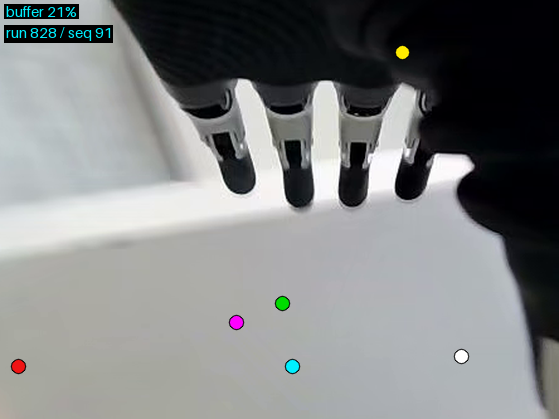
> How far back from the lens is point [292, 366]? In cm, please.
Around 51.5 cm
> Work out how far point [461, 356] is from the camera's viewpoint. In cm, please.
Around 49.6 cm
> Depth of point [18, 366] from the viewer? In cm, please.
Around 54.8 cm
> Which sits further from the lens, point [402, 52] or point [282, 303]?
Point [282, 303]
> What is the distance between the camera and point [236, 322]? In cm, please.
Around 52.7 cm
